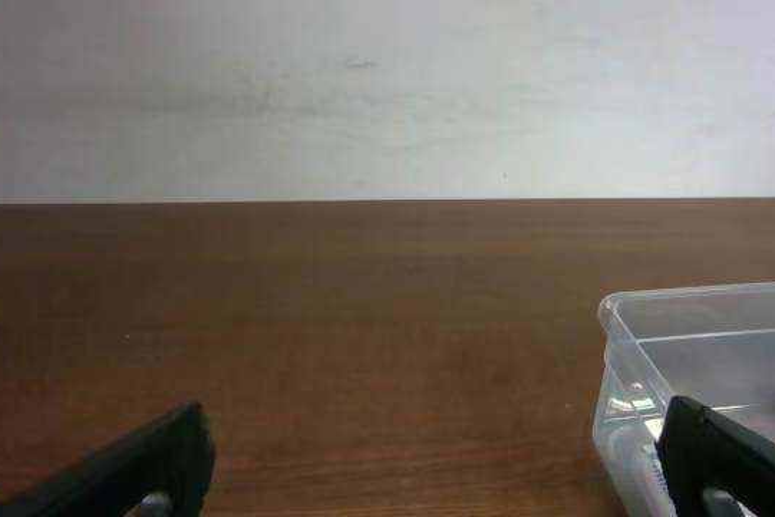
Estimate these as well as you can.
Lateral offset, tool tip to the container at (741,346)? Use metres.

0.190 meters to the right

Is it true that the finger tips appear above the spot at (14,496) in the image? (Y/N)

Y

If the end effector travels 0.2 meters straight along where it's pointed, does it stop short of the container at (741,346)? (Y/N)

N

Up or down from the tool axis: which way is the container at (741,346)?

down

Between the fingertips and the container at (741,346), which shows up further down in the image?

the fingertips

